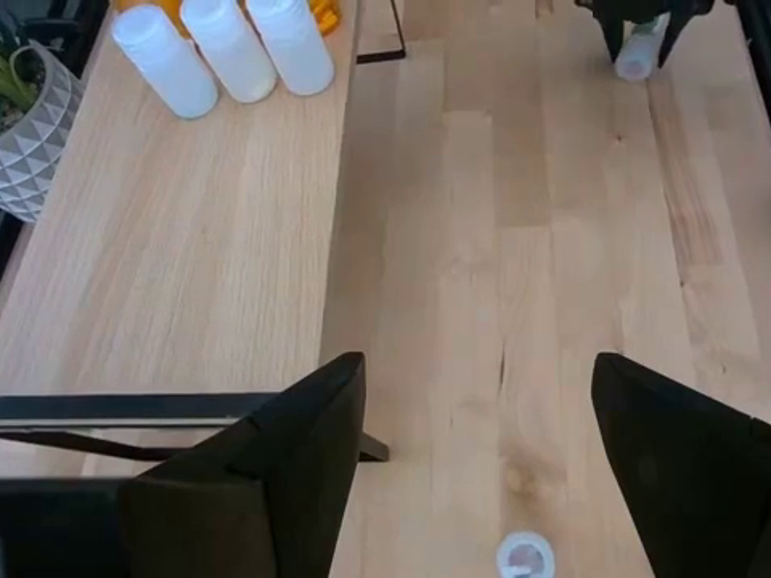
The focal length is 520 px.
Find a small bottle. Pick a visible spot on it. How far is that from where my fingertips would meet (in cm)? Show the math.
Where the fingertips would meet: at (478, 385), depth: about 11.0 cm
Small bottle: at (217, 23), depth: about 28.2 cm
Forward = object depth - fingertip depth = 28.2 - 11.0 = 17.2 cm
Right of the fingertips: about -12.6 cm
Down from the fingertips: about -16.7 cm
Straight-line distance = sqrt(forward^2 + right^2 + down^2) = sqrt(17.2^2 + (-12.6)^2 + (-16.7)^2) = 27.1 cm
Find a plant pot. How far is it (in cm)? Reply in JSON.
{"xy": [5, 170], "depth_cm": 40.8}
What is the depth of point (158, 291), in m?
0.28
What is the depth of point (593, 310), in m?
0.40
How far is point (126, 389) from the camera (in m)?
0.26
